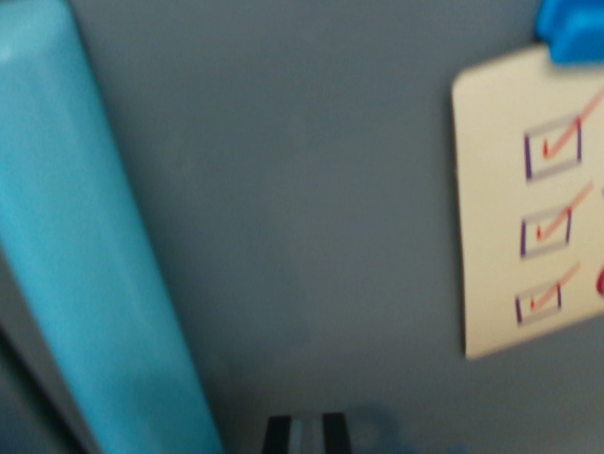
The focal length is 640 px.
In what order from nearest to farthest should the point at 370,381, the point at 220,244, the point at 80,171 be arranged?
the point at 80,171 → the point at 220,244 → the point at 370,381

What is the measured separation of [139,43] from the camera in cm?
17.9

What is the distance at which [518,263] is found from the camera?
10.81 inches

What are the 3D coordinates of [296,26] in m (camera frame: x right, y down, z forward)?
(-0.002, -0.058, 0.188)

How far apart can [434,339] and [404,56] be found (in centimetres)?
14.5

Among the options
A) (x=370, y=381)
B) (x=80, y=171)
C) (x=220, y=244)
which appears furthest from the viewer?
(x=370, y=381)

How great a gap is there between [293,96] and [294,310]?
3.76 inches

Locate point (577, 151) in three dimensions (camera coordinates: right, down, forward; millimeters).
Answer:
(102, -28, 242)

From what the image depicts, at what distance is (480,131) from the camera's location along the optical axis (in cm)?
22.5

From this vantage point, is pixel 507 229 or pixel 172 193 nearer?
pixel 172 193

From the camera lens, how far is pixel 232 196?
21.8 cm

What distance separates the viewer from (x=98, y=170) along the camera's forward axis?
0.580 feet

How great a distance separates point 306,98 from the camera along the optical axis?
0.665 feet

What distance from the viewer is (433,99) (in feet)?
0.706

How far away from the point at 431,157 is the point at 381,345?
0.323 ft

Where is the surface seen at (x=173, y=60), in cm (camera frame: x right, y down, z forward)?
(-3.7, -4.7, 18.5)

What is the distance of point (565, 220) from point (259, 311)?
0.130 metres

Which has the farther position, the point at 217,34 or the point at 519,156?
the point at 519,156

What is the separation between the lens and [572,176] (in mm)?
250

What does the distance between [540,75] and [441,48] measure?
3.8 cm

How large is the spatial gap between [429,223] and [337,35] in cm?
8.9

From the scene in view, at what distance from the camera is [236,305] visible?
0.250 metres

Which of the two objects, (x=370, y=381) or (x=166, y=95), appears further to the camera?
(x=370, y=381)
